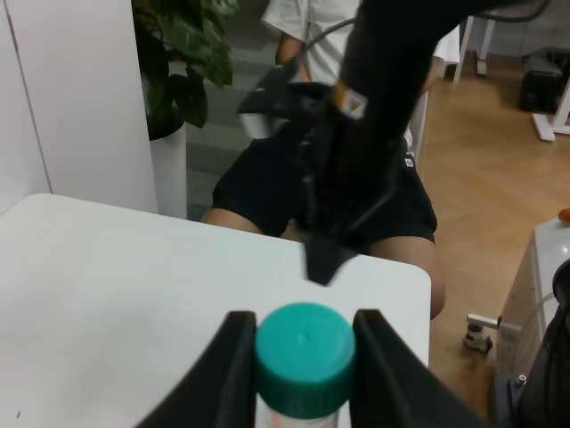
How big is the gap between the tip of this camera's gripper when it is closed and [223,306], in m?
0.490

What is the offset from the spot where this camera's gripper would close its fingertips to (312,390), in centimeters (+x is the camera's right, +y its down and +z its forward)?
(0.0, 0.0, -2.9)

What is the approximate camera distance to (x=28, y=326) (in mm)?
571

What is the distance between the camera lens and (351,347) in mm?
105

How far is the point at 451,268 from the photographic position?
178.2cm

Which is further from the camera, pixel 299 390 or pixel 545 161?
pixel 545 161

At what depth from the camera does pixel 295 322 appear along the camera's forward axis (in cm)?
11.0

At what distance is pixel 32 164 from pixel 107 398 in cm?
39.3

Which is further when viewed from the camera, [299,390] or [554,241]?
[554,241]

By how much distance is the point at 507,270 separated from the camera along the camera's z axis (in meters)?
1.791

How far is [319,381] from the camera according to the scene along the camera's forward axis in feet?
0.311

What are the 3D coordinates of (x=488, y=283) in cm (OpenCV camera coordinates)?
(63.2, 21.0, 173.4)

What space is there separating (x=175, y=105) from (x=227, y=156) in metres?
0.656

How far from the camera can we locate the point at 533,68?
3011 millimetres

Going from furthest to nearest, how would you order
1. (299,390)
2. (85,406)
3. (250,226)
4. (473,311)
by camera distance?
(473,311)
(250,226)
(85,406)
(299,390)

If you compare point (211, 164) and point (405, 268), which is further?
point (211, 164)

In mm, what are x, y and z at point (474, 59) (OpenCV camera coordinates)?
(1221, -1047, 3618)

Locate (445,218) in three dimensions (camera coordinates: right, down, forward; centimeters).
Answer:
(58.3, 0.3, 203.3)

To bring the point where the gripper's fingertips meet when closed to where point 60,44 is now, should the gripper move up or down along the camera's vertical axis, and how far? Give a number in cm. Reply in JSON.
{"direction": "up", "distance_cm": 26.3}

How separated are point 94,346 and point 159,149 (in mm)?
877

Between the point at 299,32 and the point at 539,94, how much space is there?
230.3 cm

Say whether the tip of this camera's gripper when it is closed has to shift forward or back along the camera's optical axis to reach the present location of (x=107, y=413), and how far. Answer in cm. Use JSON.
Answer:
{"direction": "forward", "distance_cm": 36.1}

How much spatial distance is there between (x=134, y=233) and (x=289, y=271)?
8.44 inches

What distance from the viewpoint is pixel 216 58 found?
1200 millimetres

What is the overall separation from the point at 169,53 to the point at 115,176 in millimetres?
470

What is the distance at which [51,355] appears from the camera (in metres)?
0.538

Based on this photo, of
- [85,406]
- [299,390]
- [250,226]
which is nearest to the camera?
[299,390]
